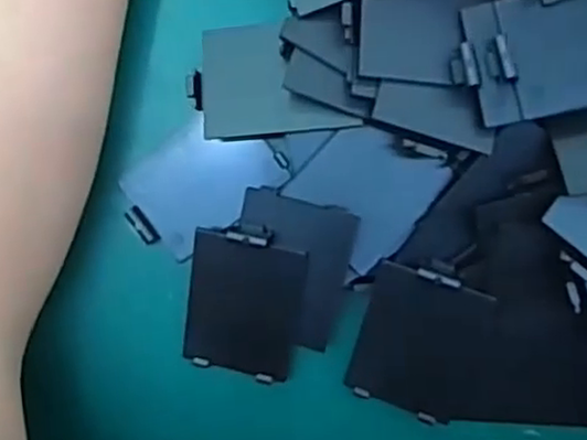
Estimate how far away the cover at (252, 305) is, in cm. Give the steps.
Opposite edges: (238, 231), (215, 366)
Actual span ≈ 5.5 cm
Apparent span = √((238 - 215)² + (366 - 231)²) = 137 px
Focal length ≈ 770 px
Depth = focal length · actual span / apparent span = 770 · 5.5 / 137 = 30.9 cm
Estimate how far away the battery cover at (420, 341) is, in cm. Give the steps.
Opposite edges: (443, 275), (402, 409)
Actual span ≈ 5.5 cm
Apparent span = √((443 - 402)² + (409 - 275)²) = 140 px
Depth = focal length · actual span / apparent span = 770 · 5.5 / 140 = 30.2 cm
